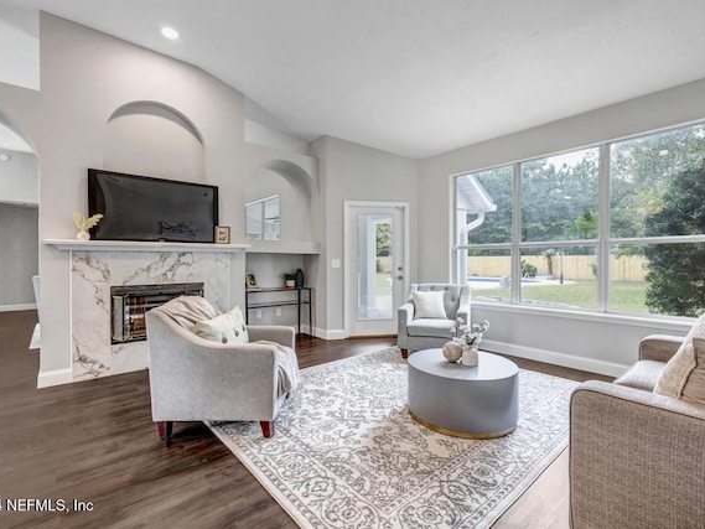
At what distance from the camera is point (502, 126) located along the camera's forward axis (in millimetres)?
4213

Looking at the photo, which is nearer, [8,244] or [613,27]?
[613,27]

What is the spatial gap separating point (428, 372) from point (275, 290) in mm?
3286

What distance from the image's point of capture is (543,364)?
3.88 metres

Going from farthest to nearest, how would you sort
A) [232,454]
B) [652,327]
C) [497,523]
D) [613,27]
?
[652,327] > [613,27] > [232,454] > [497,523]

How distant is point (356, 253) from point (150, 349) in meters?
3.46

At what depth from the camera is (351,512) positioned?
1613 mm

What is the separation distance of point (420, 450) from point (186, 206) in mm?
3463

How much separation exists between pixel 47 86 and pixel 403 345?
437 cm

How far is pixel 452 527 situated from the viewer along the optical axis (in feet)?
5.01

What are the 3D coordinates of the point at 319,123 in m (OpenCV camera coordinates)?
(-0.46, -1.93, 4.73)

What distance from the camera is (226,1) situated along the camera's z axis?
2.86 meters

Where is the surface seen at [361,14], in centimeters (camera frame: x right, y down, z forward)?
(7, -199, 275)

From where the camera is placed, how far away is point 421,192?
17.9 ft

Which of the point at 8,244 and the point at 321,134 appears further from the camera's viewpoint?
the point at 8,244

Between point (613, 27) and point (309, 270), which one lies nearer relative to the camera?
point (613, 27)

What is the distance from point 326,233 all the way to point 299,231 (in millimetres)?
762

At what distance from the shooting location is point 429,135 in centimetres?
462

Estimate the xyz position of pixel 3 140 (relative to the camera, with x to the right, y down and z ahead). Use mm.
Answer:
(-6403, -2271, 6305)

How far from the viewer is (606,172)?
3657 mm

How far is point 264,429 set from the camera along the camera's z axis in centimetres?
225

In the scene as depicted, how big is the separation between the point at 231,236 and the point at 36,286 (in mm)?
2126

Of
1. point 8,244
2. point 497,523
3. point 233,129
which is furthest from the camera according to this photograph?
point 8,244
